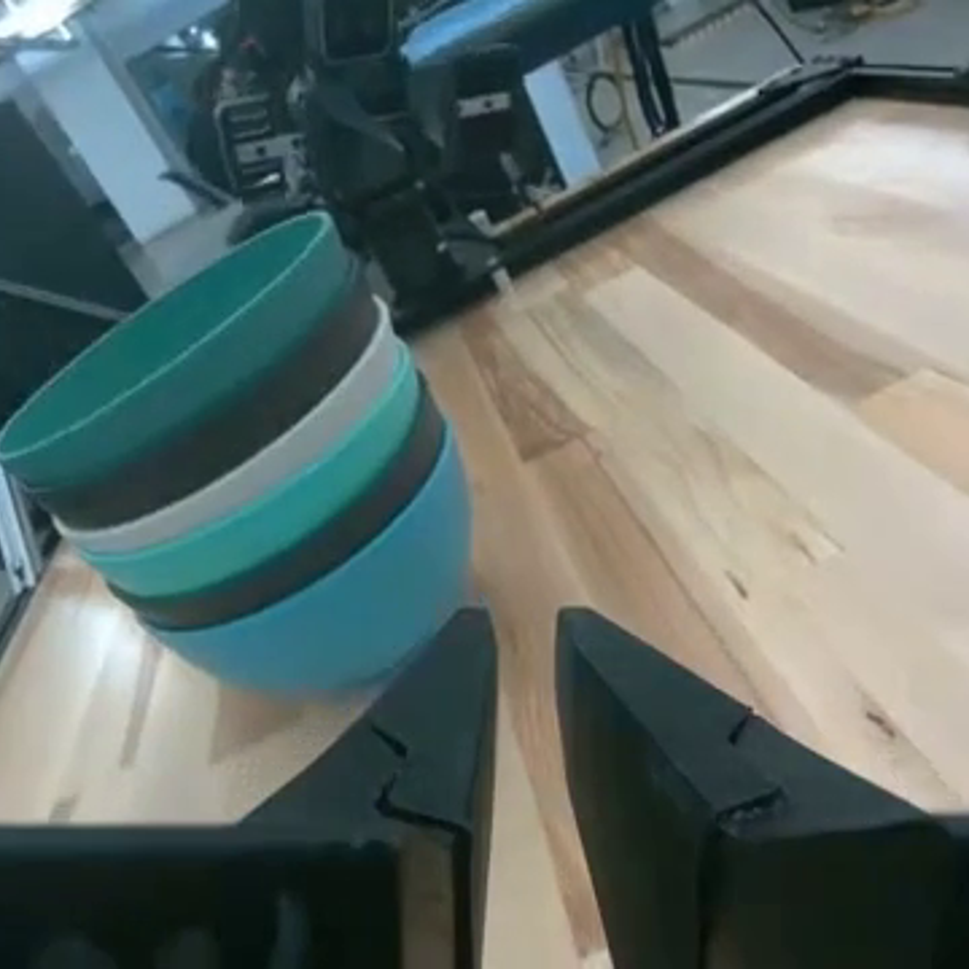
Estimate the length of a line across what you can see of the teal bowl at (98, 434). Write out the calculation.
Physical size ≈ 13.1 cm
Edges: (6, 469), (343, 251)
Size in the image = √((343 − 6)² + (469 − 251)²) = 401 px
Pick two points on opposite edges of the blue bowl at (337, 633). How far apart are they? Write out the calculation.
Physical size ≈ 10.9 cm
Edges: (227, 681), (469, 519)
Size in the image = √((469 − 227)² + (681 − 519)²) = 291 px
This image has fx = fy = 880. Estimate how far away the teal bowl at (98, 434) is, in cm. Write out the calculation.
Distance = focal length × physical size ÷ size in the image = 880 × 13.1 ÷ 401 = 28.7 cm
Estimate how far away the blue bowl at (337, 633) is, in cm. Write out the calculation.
Distance = focal length × physical size ÷ size in the image = 880 × 10.9 ÷ 291 = 33.0 cm
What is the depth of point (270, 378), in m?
0.271
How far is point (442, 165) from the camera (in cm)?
48.9
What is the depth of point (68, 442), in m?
0.267
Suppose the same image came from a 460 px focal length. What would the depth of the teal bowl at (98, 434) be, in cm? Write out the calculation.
Distance = focal length × physical size ÷ size in the image = 460 × 13.1 ÷ 401 = 15.0 cm
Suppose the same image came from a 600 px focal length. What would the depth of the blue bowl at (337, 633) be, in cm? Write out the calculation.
Distance = focal length × physical size ÷ size in the image = 600 × 10.9 ÷ 291 = 22.5 cm
